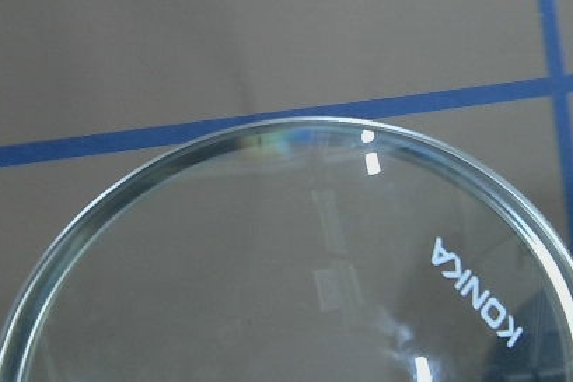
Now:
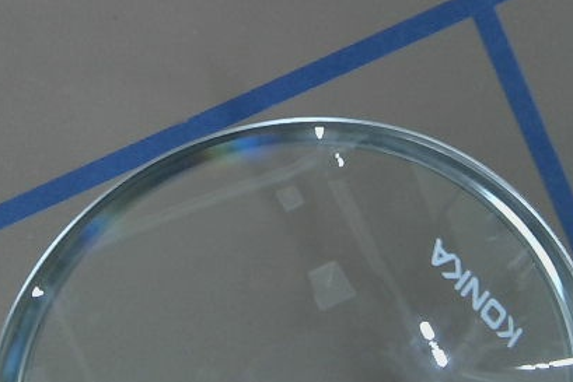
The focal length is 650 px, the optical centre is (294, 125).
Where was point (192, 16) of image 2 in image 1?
out of view
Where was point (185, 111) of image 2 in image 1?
out of view
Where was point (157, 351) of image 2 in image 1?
out of view
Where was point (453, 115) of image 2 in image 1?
out of view
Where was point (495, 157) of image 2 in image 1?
out of view
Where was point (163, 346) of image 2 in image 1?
out of view
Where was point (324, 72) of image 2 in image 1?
out of view
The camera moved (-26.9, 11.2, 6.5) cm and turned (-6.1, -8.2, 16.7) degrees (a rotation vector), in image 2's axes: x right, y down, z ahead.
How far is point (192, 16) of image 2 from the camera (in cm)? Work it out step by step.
Match in image 1: out of view, so can't triangulate
Depth by eye: about 26.9 cm
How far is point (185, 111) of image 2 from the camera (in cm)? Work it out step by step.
Match in image 1: out of view, so can't triangulate
Depth by eye: about 27.4 cm
